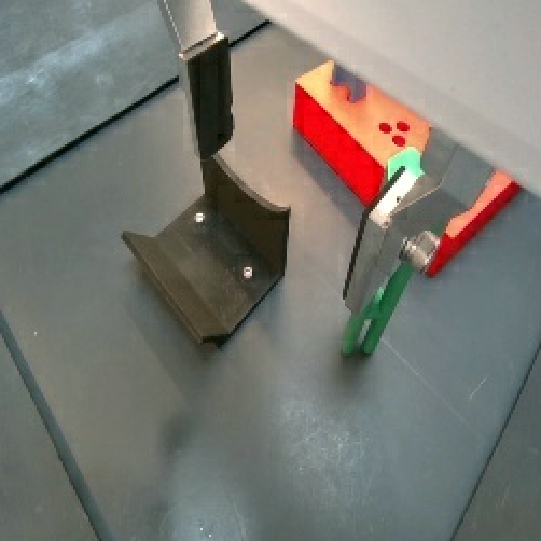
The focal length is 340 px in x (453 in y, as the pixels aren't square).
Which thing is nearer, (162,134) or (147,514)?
(147,514)

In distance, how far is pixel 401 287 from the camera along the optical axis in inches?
9.46

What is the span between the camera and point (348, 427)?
0.278 m

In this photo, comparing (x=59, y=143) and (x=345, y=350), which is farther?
(x=59, y=143)

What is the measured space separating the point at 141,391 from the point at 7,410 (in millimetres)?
98

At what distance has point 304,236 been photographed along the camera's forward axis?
365mm

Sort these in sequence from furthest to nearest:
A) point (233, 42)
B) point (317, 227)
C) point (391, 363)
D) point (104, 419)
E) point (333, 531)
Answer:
1. point (233, 42)
2. point (317, 227)
3. point (391, 363)
4. point (104, 419)
5. point (333, 531)

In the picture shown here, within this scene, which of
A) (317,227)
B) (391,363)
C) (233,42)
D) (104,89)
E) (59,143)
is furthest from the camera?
(233,42)

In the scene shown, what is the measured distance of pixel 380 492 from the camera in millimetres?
257

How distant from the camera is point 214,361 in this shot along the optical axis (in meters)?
0.300

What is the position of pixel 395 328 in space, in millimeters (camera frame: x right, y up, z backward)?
(118, -41, -319)

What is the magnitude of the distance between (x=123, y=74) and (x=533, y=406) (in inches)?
20.69

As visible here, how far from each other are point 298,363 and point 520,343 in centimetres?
20.9

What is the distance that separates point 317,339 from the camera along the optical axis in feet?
1.024

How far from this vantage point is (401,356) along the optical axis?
0.307 m

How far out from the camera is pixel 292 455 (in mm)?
267

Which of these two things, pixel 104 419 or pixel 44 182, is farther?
pixel 44 182

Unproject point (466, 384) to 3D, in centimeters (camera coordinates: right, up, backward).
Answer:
(17.2, -7.6, -29.7)

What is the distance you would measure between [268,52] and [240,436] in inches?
17.15

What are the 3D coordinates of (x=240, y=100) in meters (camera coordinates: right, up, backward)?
(-0.042, 0.179, -0.469)

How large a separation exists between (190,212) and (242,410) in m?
0.172

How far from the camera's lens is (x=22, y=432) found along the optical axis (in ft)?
0.816

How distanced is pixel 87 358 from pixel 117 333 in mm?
30
